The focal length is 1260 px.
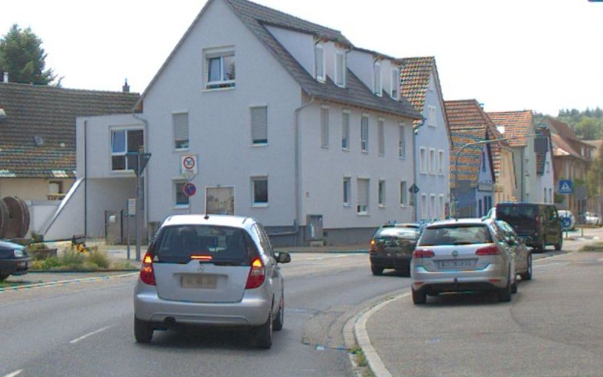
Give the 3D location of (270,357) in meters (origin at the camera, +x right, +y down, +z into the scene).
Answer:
(-0.36, 1.87, 14.75)

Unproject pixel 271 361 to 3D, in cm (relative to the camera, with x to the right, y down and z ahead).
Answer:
(-35, 186, 1428)

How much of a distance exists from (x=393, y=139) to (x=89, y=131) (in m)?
16.7

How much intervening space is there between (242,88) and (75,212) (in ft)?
52.3

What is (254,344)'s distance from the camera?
16.0 meters

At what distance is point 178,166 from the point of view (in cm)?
5719

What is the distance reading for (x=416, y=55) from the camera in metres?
75.7

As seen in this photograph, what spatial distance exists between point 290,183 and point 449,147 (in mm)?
24234

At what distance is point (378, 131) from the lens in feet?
219

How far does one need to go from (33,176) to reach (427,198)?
2397cm

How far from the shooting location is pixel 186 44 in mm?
59874

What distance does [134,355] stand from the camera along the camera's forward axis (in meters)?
14.5

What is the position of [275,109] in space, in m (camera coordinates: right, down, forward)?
(-1.21, -3.40, 57.37)

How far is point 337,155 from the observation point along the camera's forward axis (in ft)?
199

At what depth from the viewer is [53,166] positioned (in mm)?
77795

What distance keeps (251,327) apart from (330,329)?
3240mm

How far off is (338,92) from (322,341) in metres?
43.7

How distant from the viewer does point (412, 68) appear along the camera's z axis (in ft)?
247
